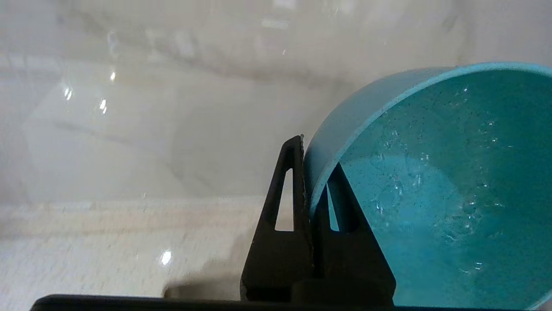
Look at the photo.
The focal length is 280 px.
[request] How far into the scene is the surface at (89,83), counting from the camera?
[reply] 0.309 meters
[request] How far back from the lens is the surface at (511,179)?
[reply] 0.137 meters
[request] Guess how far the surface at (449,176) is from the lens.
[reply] 0.152 meters
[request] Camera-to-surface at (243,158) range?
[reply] 0.421 meters
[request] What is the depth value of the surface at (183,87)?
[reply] 0.340 meters
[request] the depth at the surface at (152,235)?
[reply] 0.422 meters
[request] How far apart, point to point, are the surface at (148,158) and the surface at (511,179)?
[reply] 0.379 meters
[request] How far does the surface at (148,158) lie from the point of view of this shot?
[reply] 0.380 meters
